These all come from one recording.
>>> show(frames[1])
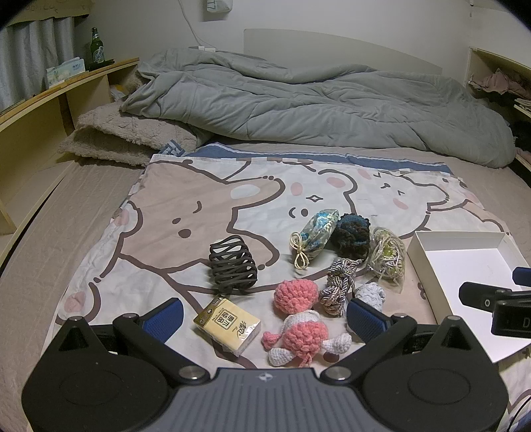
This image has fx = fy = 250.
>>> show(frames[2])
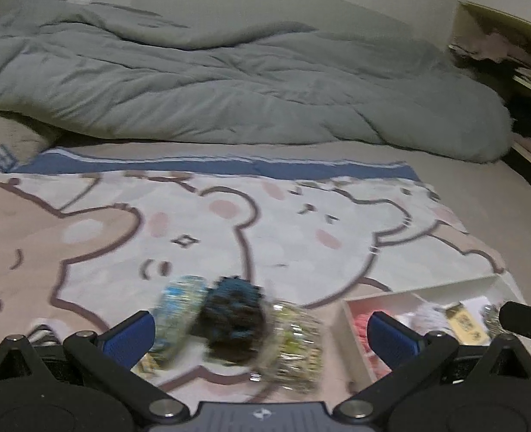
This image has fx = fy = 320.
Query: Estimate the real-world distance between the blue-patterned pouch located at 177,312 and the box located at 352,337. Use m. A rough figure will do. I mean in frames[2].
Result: Estimated: 0.18 m.
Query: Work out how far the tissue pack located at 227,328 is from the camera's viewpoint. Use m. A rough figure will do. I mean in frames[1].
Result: It's about 0.30 m away.
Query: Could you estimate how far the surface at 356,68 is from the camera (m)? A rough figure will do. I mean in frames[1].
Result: Roughly 0.92 m.
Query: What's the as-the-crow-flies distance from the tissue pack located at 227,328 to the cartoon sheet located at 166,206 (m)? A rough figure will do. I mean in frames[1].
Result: About 0.33 m.
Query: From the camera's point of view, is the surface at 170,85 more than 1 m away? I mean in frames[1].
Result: No
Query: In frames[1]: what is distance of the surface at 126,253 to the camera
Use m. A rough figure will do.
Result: 0.41 m.
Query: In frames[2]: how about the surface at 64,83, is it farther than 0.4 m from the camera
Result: Yes
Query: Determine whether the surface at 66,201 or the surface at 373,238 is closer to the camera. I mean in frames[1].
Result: The surface at 373,238 is in front.
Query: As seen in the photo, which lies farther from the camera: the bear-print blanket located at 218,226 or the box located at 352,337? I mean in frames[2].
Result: the bear-print blanket
